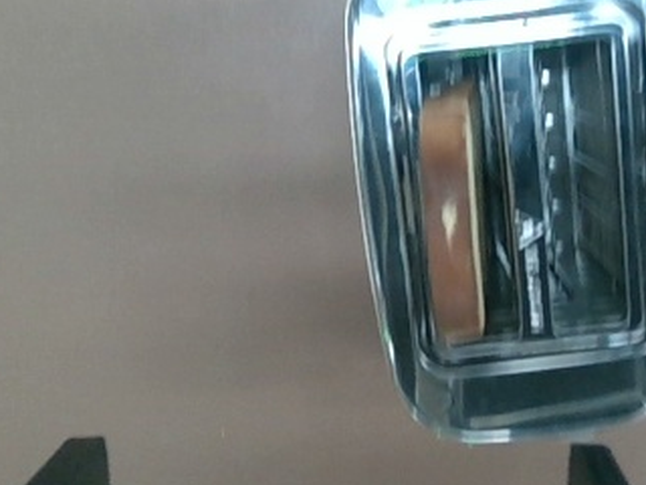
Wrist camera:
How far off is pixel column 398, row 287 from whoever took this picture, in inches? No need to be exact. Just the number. 15
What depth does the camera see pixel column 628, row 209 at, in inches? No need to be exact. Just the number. 14
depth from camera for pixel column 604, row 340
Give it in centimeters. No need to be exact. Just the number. 37
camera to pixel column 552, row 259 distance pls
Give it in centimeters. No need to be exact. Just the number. 37
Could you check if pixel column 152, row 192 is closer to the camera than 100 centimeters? Yep.
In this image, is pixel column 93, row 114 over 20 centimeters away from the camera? Yep.
